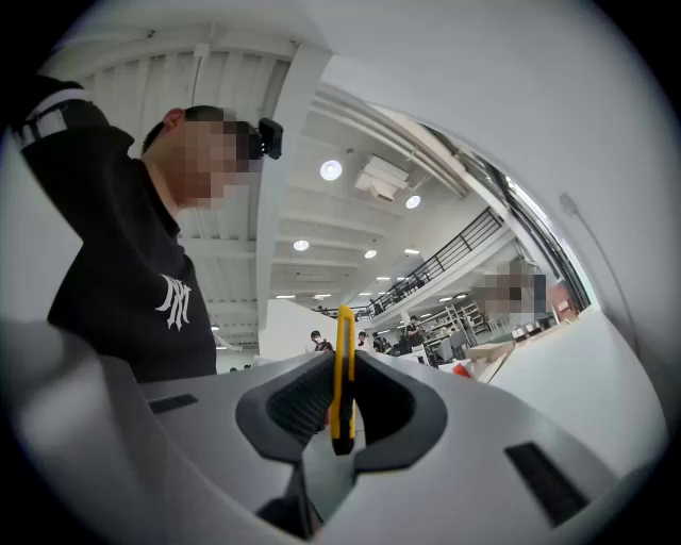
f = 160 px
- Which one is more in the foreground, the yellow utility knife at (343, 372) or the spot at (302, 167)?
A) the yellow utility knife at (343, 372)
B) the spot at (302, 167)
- A
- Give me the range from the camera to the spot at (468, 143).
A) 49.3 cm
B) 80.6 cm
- B
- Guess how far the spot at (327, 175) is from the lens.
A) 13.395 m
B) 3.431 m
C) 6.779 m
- B
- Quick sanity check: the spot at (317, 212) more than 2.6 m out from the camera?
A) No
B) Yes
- B
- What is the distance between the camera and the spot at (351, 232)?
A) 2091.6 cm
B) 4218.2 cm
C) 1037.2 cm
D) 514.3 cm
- D
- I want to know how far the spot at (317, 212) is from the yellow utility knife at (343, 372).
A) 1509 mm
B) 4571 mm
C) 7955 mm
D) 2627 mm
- B
